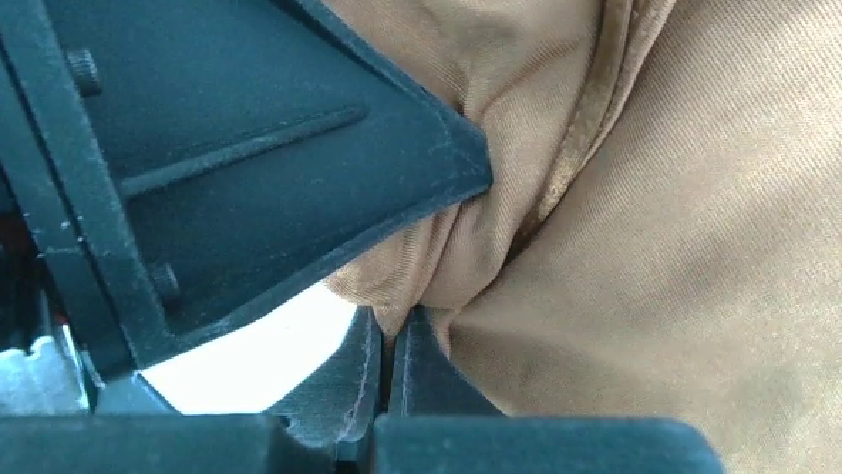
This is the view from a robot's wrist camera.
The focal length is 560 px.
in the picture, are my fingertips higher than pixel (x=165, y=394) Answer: yes
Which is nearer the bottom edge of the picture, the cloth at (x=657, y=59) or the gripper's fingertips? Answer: the gripper's fingertips
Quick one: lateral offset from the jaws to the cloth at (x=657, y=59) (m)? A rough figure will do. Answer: right by 0.05 m
